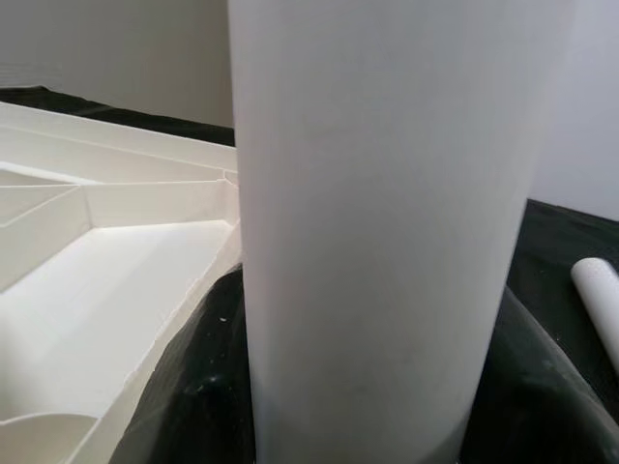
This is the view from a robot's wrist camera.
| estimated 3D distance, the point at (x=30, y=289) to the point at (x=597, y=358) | 29.4 cm. |
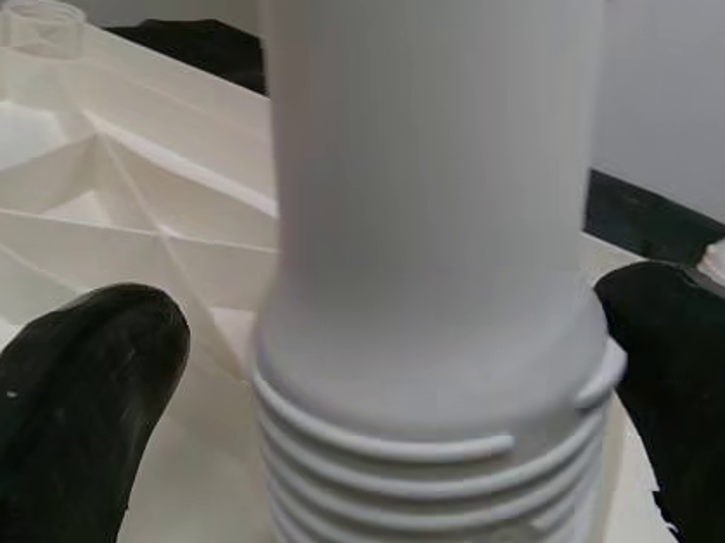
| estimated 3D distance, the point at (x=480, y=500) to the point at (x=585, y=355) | 1.9 cm. |
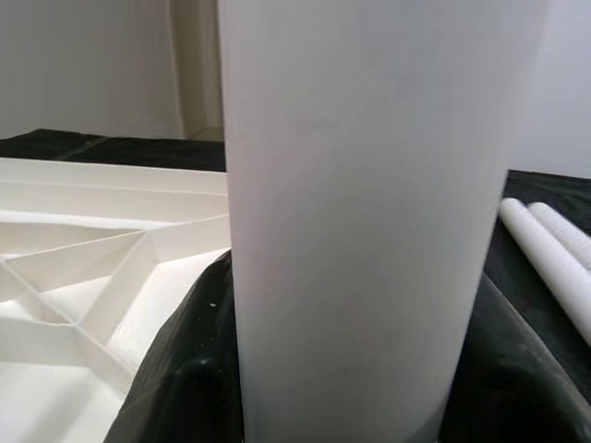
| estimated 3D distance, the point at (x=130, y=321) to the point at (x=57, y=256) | 8.2 cm. |
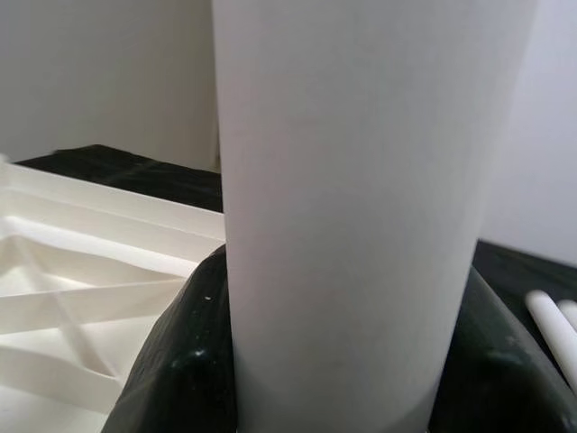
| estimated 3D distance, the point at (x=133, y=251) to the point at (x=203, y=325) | 31.8 cm. |
